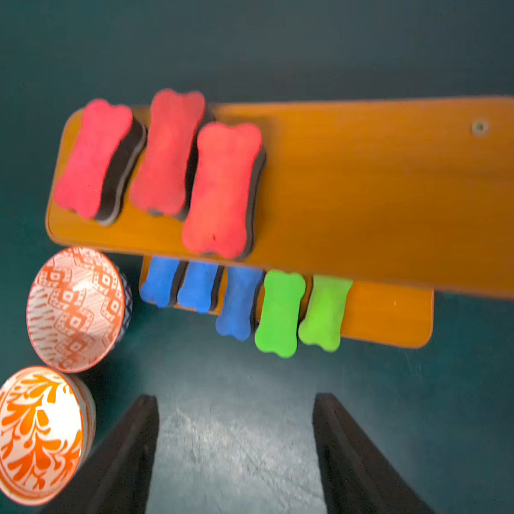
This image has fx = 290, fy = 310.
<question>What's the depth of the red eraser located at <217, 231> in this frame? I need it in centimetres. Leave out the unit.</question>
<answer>15.4</answer>
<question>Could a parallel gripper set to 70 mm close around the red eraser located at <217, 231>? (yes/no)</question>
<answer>yes</answer>
